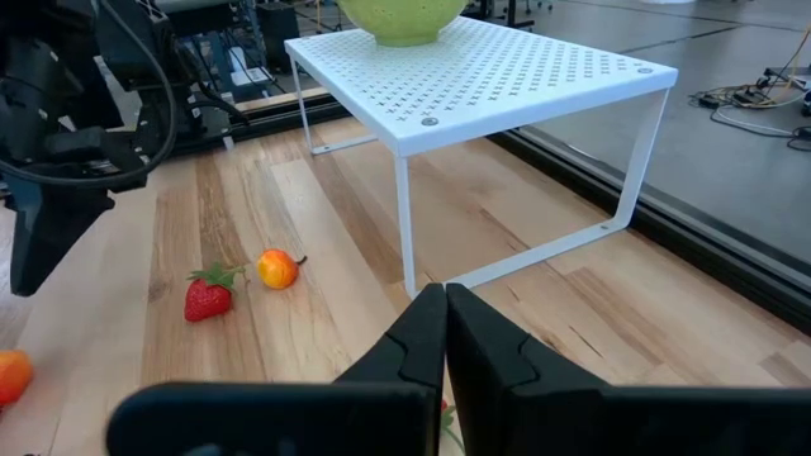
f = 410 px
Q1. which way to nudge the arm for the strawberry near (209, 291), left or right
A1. Left.

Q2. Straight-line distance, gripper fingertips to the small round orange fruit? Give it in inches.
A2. 9.7 inches.

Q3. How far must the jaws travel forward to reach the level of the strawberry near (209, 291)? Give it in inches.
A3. 6.7 inches.

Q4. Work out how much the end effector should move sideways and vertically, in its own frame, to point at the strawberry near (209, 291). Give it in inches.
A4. Left 6.2 inches, then down 3.7 inches.

